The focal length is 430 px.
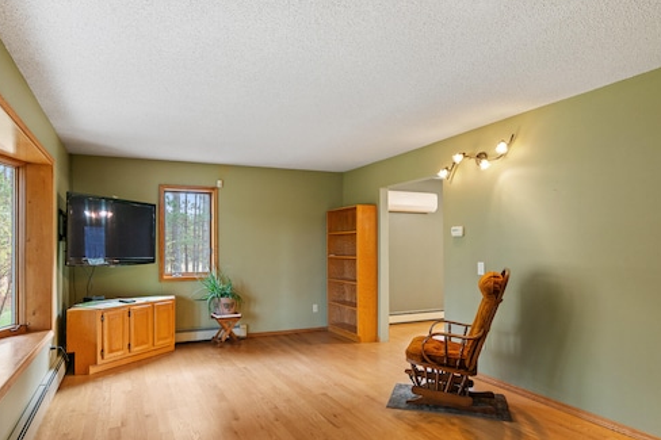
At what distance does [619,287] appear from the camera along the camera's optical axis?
317 centimetres

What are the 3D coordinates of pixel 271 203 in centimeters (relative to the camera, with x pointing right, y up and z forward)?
(-88, 23, 625)

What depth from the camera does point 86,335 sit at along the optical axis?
13.5ft

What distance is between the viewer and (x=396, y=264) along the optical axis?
7.47 meters

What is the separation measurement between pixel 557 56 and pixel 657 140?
0.94 meters

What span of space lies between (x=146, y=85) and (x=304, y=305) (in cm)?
417

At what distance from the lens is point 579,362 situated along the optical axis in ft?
11.1

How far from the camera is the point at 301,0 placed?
205 centimetres

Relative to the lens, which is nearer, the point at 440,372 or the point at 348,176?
the point at 440,372

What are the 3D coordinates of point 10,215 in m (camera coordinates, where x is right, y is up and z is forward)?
(-2.66, 0.03, 3.36)

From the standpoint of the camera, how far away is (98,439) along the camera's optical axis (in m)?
2.72

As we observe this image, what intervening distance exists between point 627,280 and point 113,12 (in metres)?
3.62

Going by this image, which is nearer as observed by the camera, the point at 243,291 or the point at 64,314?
the point at 64,314

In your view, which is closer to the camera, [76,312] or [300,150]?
[76,312]

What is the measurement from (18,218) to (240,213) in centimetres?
291

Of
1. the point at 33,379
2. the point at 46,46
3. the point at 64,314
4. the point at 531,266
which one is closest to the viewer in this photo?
the point at 46,46

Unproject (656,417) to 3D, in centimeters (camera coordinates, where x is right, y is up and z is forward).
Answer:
(213, -130, 291)

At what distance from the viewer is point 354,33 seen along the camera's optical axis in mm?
2388

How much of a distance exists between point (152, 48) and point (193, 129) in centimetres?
172

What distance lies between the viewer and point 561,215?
3.58m

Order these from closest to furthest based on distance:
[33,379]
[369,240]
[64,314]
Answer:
[33,379], [64,314], [369,240]

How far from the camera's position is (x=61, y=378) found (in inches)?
153

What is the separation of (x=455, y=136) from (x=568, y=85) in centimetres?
141
